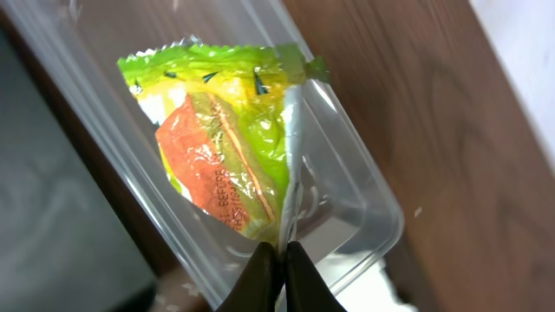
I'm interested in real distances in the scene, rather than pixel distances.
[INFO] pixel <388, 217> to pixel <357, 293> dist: 0.129 m
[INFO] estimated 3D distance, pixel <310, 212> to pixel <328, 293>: 0.211 m
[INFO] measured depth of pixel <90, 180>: 0.223 m
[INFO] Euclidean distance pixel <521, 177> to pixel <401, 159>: 0.178 m
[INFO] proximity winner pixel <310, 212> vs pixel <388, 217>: pixel <388, 217>
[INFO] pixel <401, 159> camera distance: 0.310 m
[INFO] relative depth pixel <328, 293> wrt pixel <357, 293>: -0.222 m
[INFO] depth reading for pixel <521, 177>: 0.352 m
